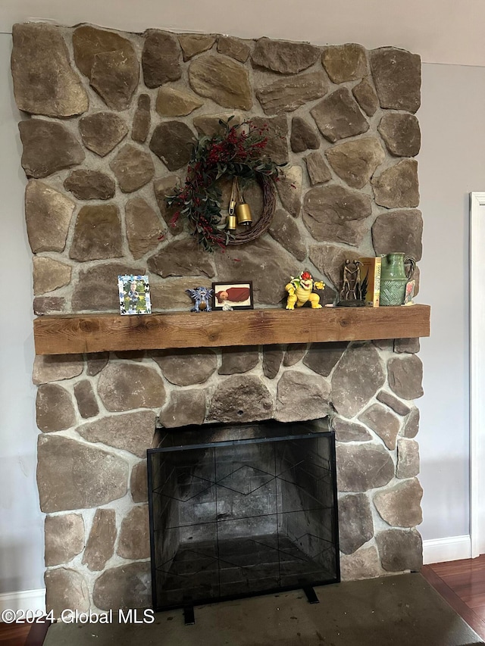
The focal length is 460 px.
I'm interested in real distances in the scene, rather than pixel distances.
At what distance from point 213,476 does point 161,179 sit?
140 cm

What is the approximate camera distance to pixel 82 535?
1.88 meters

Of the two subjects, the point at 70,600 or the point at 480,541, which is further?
the point at 480,541

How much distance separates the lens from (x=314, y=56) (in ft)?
6.48

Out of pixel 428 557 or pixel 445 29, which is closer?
pixel 445 29

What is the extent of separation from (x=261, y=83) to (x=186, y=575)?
85.2 inches

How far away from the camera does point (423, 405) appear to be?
2293mm

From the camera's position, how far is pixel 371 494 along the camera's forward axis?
2096mm

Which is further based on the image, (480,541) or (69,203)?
(480,541)

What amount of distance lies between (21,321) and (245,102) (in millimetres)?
1315

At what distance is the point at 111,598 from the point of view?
190cm

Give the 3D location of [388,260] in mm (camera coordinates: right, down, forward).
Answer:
(621, -268, 1970)

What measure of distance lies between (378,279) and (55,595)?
1.84 metres

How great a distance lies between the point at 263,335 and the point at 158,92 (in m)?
1.08

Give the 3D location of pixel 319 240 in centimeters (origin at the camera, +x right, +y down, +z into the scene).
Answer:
(34, -36, 203)

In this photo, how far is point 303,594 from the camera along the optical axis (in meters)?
2.00

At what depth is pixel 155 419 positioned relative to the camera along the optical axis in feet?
6.30

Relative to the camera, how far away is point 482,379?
2334 mm

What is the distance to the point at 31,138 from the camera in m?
1.80

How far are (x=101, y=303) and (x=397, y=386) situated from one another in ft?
4.41

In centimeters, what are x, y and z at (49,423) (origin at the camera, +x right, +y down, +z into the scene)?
(-77, 40, 185)
